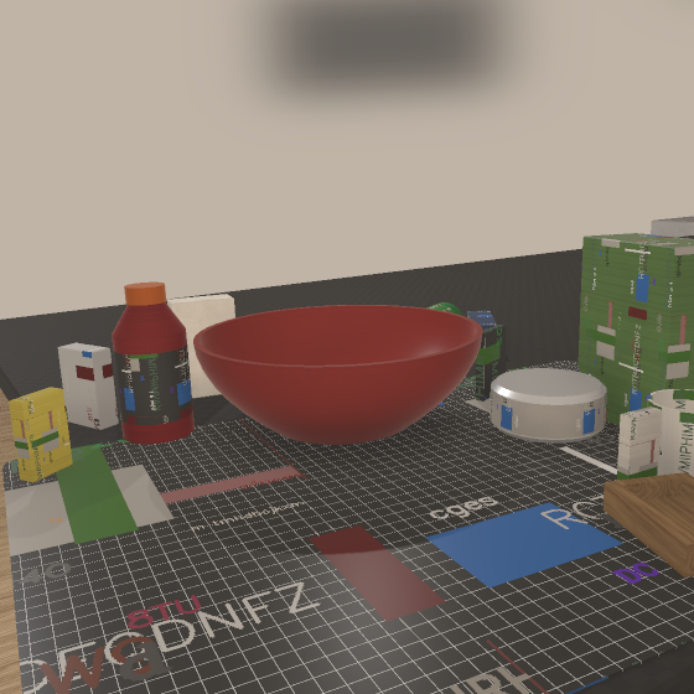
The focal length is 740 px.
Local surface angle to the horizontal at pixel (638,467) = 90 degrees
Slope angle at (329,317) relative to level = 76 degrees
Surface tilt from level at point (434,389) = 59 degrees
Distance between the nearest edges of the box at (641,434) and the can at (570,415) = 0.073 metres
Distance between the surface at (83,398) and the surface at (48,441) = 0.100 metres
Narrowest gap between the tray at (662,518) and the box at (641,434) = 0.011 metres
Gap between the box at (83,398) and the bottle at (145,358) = 0.019 metres
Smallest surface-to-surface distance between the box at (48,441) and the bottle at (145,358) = 0.051 metres
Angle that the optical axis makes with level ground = 13 degrees
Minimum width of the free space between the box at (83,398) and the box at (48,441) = 0.069 metres
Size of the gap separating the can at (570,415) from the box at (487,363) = 0.031 metres
